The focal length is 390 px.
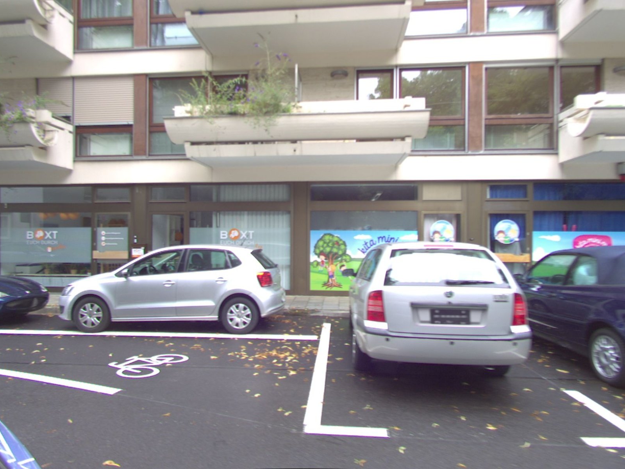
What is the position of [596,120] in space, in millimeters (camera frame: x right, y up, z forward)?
(5384, 2094, 7518)

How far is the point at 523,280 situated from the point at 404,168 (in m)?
6.14

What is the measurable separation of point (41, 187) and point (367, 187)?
8.75 meters

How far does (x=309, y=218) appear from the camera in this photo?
964cm

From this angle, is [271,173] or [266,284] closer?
[266,284]

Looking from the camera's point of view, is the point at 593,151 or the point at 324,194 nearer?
the point at 593,151

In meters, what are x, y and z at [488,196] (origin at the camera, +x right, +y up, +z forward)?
(4.15, 0.88, 9.31)

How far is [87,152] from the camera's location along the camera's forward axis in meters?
10.4

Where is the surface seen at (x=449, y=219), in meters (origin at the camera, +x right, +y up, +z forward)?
(3.37, 0.35, 9.71)

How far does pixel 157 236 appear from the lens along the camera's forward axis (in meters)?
10.5

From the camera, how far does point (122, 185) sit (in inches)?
393

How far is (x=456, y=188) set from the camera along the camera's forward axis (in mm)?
9566

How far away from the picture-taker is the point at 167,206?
390 inches

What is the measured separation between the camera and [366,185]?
990 centimetres

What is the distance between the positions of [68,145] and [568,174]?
479 inches

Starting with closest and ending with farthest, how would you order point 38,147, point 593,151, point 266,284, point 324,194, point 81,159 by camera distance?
point 266,284 < point 593,151 < point 38,147 < point 81,159 < point 324,194

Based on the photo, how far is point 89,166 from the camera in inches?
393

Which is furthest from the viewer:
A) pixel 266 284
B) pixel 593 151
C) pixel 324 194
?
pixel 324 194

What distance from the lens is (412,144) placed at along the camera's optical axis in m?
7.98

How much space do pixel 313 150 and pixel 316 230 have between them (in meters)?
2.18

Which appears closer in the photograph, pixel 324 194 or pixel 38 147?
pixel 38 147

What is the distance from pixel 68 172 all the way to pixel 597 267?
11250mm

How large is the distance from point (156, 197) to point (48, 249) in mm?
3084
